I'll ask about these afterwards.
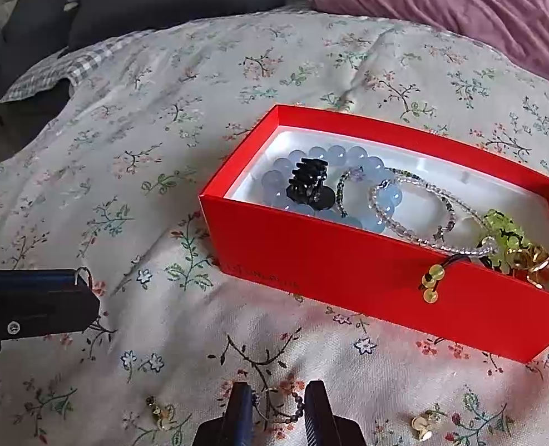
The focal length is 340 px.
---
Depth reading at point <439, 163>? ~0.178 m.
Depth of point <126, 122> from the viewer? ~0.367 m.
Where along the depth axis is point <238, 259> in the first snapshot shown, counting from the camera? ~0.171 m.
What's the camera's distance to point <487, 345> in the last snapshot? ~0.136 m.
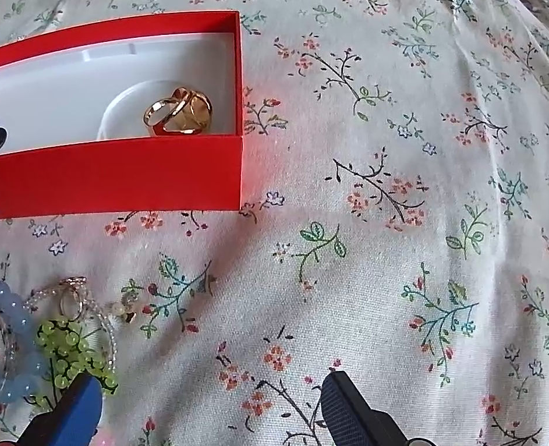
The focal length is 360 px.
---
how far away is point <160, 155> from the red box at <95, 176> ~0.033 m.
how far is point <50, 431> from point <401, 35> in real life ~0.309 m.
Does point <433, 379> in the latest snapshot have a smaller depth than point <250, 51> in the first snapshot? Yes.
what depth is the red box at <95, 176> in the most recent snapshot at ~0.137 m.
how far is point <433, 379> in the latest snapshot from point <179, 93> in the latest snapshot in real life ~0.167 m.
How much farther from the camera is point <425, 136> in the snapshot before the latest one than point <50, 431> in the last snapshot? 0.114 m.
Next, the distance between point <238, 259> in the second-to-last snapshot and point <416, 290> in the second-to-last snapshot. ~0.087 m.
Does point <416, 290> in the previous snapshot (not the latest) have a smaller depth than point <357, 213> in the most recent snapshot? Yes.
